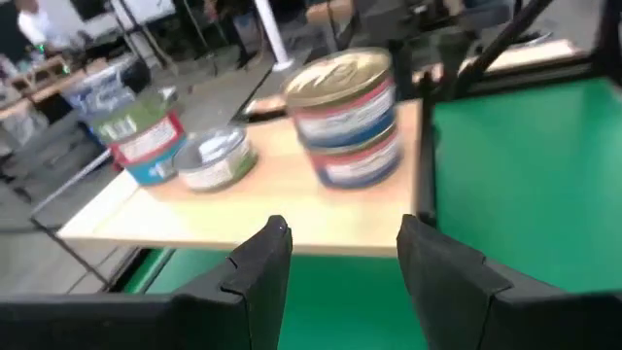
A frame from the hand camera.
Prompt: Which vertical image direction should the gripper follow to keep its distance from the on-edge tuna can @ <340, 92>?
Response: down

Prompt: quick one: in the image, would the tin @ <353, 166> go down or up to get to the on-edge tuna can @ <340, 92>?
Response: up

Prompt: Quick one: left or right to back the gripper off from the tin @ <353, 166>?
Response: left

